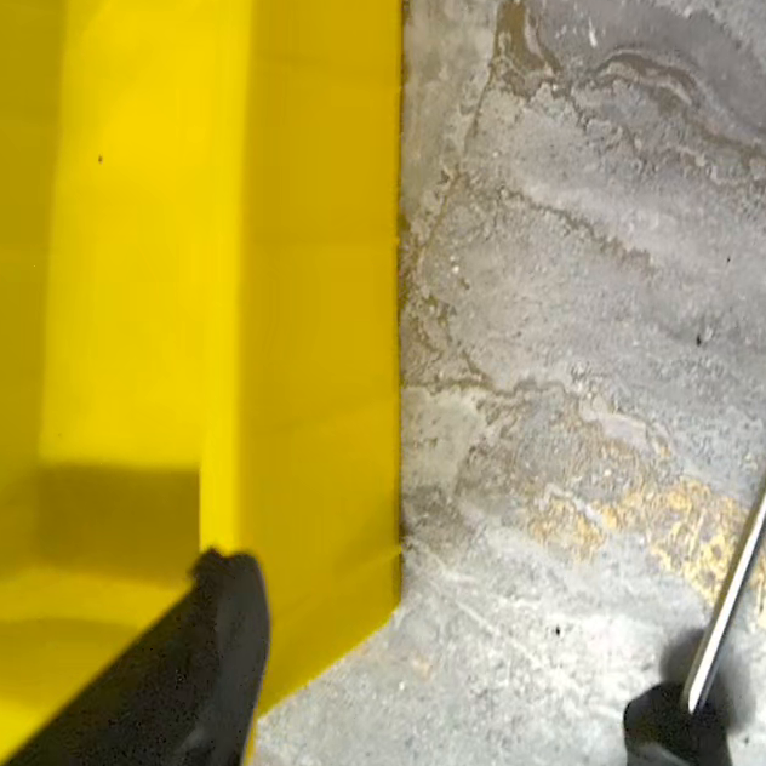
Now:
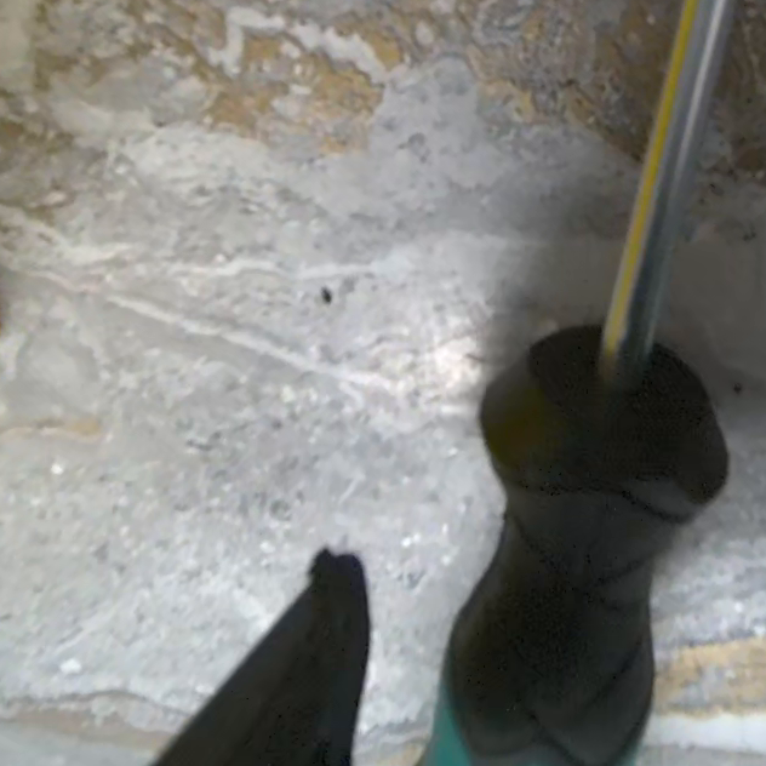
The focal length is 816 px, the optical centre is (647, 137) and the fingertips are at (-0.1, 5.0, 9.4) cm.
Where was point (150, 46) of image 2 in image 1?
[509, 488]
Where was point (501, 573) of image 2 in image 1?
out of view
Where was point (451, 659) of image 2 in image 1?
out of view
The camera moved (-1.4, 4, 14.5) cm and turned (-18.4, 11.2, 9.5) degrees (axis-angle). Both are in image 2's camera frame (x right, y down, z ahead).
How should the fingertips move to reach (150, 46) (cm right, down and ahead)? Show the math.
In image 1: (509, 488)
Lens distortion: small
Corrected for the turn = (509, 488) rotated by (18.4, -11.2, -9.5) degrees = (394, 245)
Parallax in x = 394 - 150 = 244 px
Pixels from centre = 394 - 647 = -253 px
Depth = (focal length * move right - pixels from centre * move ahead) / parallax = (816 * (-1.4) - (-253) * 14.5) / 244 = (-1142.4 - (-3668.5)) / 244 = 2526.1 / 244 = 10.4 cm
Right of the camera = (x - centre x) * depth / focal length = (150 - 647) * 10.4 / 816 = -6.3 cm
Down from the camera = (y - centre y) * depth / focal length = (46 - 137) * 10.4 / 816 = -1.2 cm
Offset = (right, down, depth) - fingertips = (-6.3, -1.2, 10.4) - (-0.1, 5.0, 9.4) = (-6.2, -6.2, 1.0) cm
Between the fingers? no
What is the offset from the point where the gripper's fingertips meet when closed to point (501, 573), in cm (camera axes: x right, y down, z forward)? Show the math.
In image 1: out of view, so can't triangulate
Depth by eye: about 9.8 cm
Right of the camera: about -1.8 cm
Down from the camera: about 4.9 cm
Offset = (right, down, depth) - fingertips = (-1.8, 4.9, 9.8) - (-0.1, 5.0, 9.4) = (-1.7, -0.1, 0.4) cm
Between the fingers? yes
